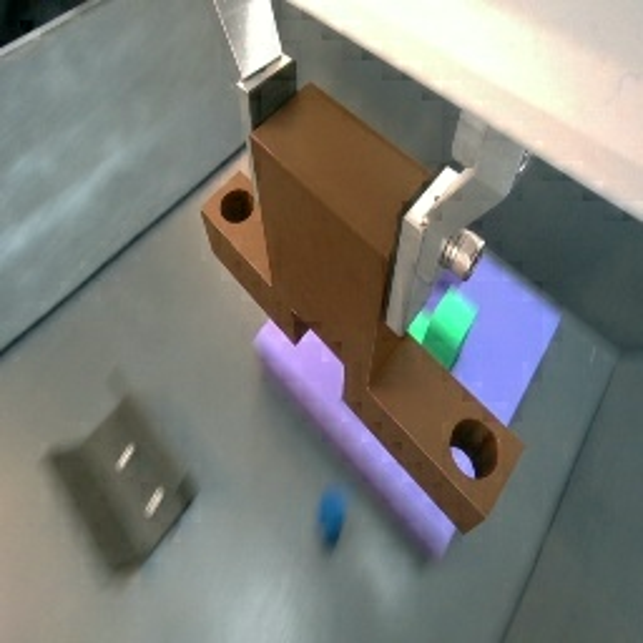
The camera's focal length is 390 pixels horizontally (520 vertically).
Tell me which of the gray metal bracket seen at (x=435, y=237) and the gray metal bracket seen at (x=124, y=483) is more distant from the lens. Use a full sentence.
Between the gray metal bracket seen at (x=435, y=237) and the gray metal bracket seen at (x=124, y=483), the one lying at greater depth is the gray metal bracket seen at (x=124, y=483).

